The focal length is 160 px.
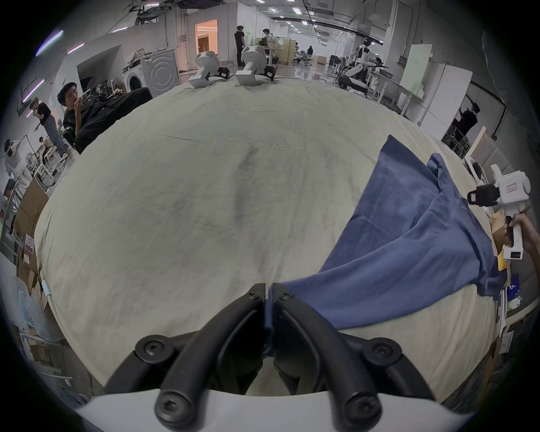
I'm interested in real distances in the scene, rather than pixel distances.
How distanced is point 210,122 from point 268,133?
0.127 m

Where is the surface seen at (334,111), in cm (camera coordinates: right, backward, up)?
(17.6, -35.2, 28.7)

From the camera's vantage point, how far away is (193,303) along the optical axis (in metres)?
0.110

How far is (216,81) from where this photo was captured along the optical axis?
1.747ft

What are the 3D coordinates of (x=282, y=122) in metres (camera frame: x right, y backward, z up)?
(0.024, -0.274, 0.181)

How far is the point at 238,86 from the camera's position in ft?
1.473

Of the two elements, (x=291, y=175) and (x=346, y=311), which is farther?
(x=291, y=175)

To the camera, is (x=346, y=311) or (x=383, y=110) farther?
(x=383, y=110)

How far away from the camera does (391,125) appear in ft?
1.274

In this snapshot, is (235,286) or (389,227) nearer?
(235,286)

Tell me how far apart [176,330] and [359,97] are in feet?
3.180

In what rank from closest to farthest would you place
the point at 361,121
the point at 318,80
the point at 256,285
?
the point at 256,285
the point at 361,121
the point at 318,80

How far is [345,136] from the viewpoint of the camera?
0.884 feet

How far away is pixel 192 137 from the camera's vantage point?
9.33 inches

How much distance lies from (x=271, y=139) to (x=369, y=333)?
0.924 ft

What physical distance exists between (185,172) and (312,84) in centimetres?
75.7

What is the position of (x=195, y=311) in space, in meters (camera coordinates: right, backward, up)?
(-0.061, -0.107, -0.077)

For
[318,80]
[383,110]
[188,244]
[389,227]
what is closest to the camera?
[188,244]

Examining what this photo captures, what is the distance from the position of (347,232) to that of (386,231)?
57 mm

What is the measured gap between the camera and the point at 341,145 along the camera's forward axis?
246 mm

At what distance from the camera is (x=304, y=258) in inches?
5.42

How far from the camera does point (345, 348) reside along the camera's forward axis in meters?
0.044

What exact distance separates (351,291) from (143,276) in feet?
0.639
